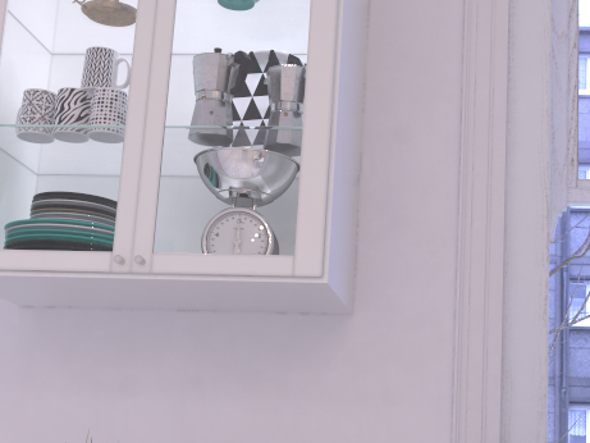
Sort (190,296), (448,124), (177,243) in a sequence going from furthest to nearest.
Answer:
(448,124)
(190,296)
(177,243)

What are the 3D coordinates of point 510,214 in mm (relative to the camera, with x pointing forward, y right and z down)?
(2711, 519, -17)

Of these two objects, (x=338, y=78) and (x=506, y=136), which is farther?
(x=506, y=136)

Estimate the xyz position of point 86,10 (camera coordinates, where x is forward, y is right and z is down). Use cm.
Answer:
(256, -46, -46)

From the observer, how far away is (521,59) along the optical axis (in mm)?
2802

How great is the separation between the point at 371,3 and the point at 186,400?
3.56ft

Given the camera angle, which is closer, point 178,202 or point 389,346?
point 178,202

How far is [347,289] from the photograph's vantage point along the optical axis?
259 centimetres

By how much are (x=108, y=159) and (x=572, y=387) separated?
3.92m

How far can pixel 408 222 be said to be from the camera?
272cm

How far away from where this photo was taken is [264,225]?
7.74ft

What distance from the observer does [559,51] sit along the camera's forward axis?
2888 millimetres

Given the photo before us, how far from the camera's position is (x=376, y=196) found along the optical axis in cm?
274

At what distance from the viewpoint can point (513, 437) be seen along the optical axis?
2.58m

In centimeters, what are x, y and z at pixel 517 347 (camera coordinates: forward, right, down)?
(263, 52, 30)

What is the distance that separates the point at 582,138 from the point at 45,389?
4.80 feet

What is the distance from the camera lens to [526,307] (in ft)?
8.69

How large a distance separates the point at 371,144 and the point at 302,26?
1.42ft

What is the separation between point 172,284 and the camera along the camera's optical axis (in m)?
2.44

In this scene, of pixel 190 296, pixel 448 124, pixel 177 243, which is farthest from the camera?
pixel 448 124

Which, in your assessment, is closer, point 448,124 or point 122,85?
point 122,85

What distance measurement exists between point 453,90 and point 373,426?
2.76 feet

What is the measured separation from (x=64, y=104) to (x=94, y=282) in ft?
1.28
